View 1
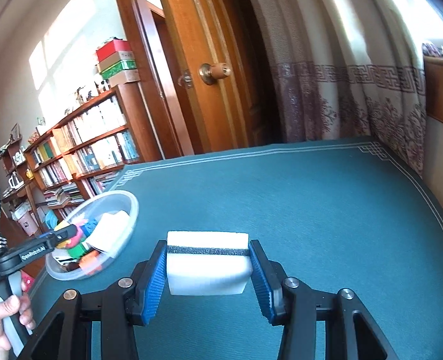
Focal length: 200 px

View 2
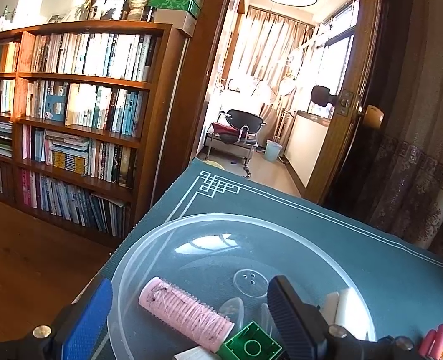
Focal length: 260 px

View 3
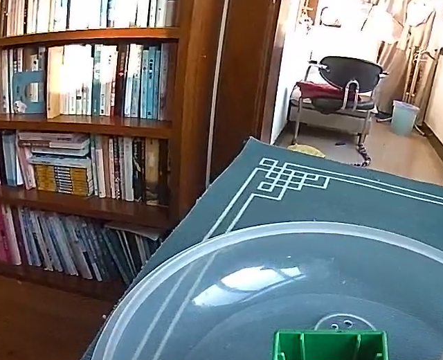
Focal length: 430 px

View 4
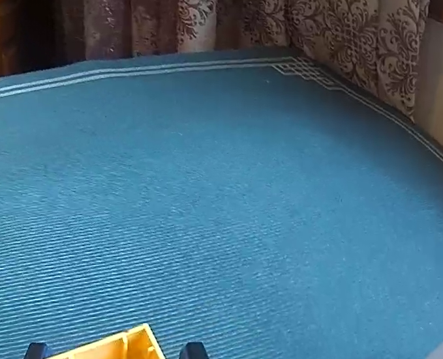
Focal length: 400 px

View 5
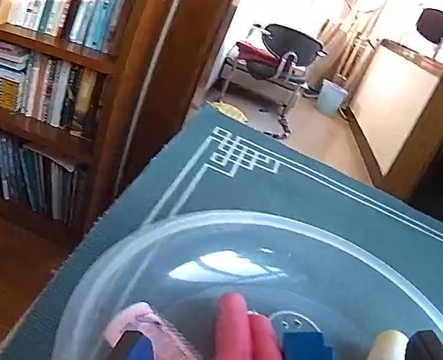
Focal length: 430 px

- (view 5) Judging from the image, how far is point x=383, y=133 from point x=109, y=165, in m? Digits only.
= 2.349
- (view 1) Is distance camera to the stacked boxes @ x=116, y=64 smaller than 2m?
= Yes
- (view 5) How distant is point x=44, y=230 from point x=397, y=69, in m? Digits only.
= 2.917
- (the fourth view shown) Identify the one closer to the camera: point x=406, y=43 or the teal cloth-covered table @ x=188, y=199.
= teal cloth-covered table @ x=188, y=199
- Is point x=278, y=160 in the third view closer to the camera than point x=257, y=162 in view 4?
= No
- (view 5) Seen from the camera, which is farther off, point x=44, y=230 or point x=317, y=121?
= point x=317, y=121
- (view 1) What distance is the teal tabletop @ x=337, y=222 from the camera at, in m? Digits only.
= 0.228
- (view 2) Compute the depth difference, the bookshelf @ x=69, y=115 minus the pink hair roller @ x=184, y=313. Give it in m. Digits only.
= 0.889
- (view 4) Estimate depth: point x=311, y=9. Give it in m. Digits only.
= 0.500
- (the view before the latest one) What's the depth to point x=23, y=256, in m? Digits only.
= 0.180
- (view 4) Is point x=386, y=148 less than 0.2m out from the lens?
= No
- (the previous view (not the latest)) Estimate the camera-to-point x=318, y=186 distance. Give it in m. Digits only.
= 0.276
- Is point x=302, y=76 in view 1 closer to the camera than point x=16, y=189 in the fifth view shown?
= Yes
